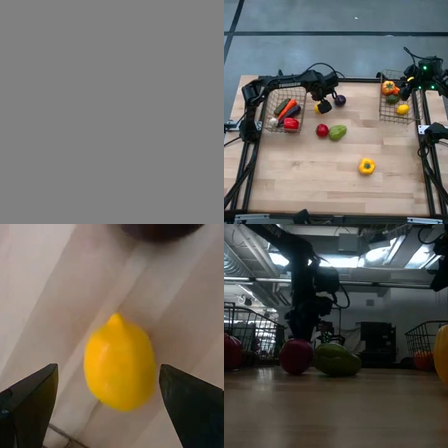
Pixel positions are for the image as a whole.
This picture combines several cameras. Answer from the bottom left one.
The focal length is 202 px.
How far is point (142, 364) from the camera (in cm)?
13.1
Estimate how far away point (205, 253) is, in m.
0.15
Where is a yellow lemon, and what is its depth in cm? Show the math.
Location: (119, 370)
Endpoints: (90, 334), (151, 394)
Span in pixels = √((151 - 90)² + (394 - 334)²) = 86 px
Physical span ≈ 5.9 cm
Depth = focal length × physical span / span in pixels = 202 × 5.9 / 86 = 13.9 cm
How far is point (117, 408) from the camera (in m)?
0.14
